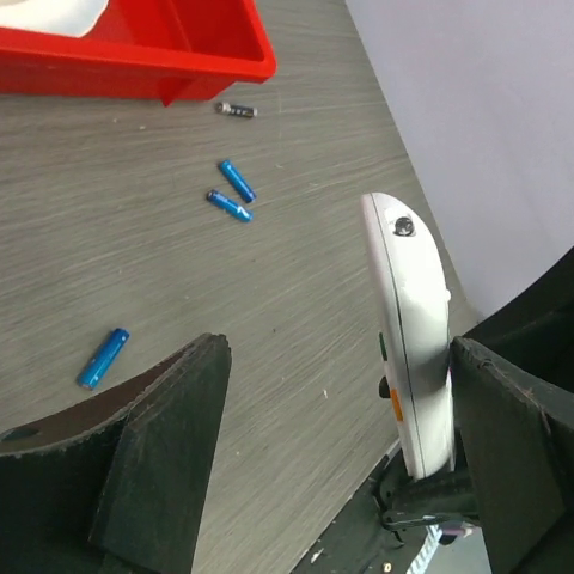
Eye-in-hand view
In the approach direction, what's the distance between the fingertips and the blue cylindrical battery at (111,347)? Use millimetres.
84 millimetres
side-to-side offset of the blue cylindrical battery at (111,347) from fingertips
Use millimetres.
Left 150 millimetres
